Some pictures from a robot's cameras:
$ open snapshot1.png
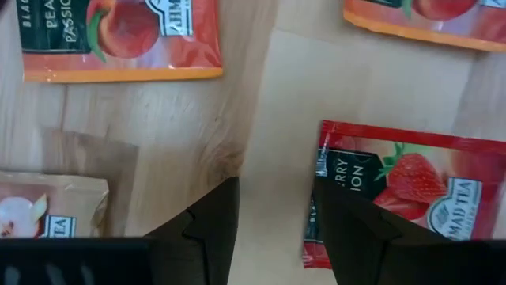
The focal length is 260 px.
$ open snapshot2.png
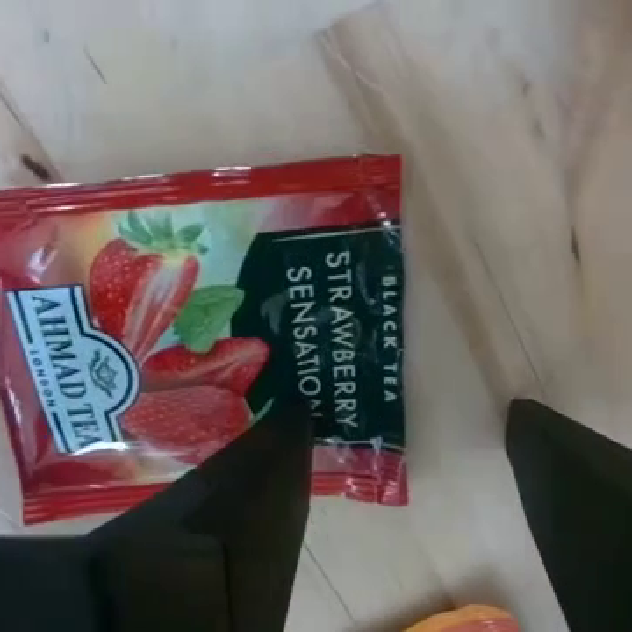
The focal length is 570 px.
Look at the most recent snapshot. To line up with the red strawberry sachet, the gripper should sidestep left.
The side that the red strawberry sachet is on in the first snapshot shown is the right.
